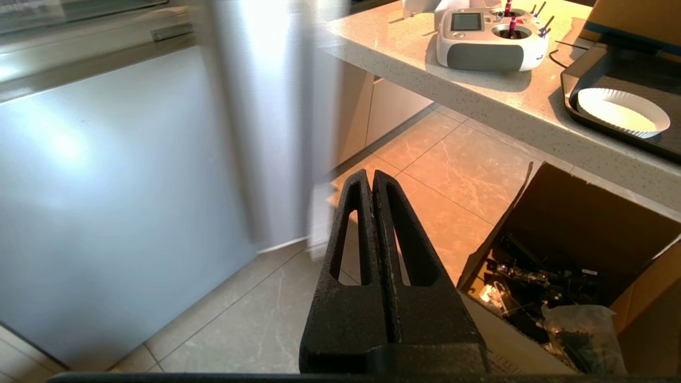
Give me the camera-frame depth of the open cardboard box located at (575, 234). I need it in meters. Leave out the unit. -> 0.931
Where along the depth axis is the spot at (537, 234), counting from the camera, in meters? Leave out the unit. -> 1.004
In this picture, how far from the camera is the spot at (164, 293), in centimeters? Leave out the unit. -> 91.1
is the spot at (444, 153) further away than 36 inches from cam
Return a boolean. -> true
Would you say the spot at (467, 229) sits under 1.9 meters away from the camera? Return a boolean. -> true
